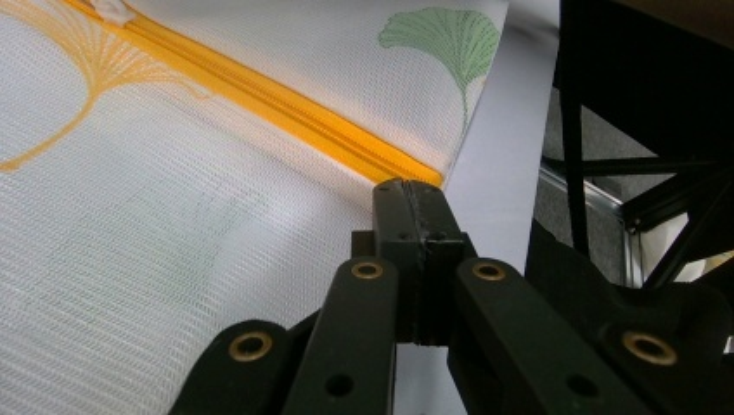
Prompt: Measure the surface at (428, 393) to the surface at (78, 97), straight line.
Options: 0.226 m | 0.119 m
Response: 0.119 m

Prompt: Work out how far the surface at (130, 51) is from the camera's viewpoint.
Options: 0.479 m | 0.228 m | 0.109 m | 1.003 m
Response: 0.109 m

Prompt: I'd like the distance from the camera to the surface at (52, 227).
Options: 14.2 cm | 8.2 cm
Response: 8.2 cm

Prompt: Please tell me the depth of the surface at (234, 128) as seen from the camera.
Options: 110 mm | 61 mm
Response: 110 mm

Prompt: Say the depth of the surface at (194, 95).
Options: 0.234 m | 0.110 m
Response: 0.110 m

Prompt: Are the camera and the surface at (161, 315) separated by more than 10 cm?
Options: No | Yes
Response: No

